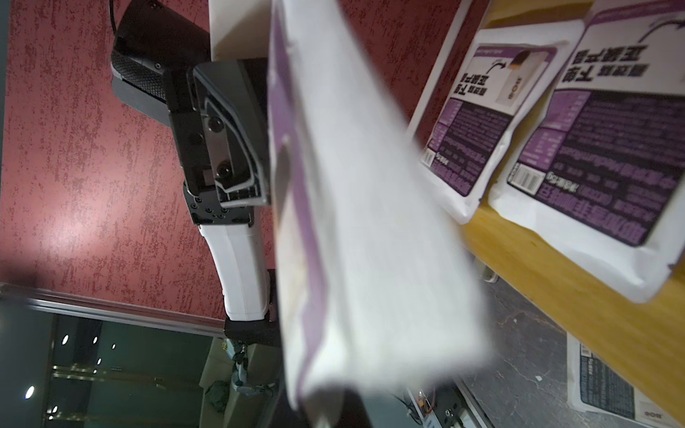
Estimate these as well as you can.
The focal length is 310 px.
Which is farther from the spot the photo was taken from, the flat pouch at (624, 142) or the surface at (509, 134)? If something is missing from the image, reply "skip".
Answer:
the surface at (509, 134)
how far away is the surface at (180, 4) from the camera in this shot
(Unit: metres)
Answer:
0.570 m
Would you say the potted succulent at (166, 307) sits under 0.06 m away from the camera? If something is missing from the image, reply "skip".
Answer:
skip
